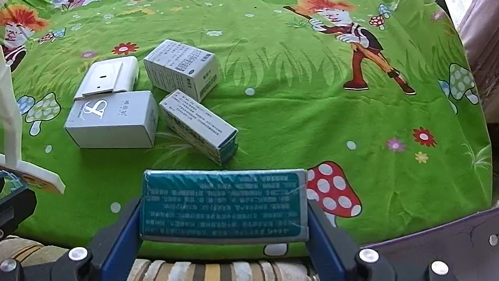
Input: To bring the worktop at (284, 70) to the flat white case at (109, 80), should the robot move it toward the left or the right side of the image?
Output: left
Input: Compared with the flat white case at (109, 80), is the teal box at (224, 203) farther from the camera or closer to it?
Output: closer
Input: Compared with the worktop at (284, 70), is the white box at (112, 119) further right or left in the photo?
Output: left
